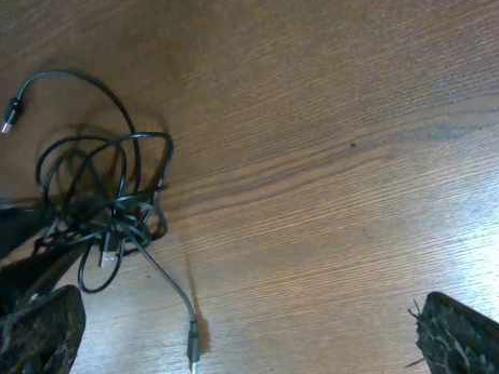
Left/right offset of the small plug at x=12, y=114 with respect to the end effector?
210 mm to the left

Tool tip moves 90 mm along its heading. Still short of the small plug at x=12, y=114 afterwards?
Yep

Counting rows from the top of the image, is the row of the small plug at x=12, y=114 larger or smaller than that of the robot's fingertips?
Smaller

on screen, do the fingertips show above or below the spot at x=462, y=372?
Above

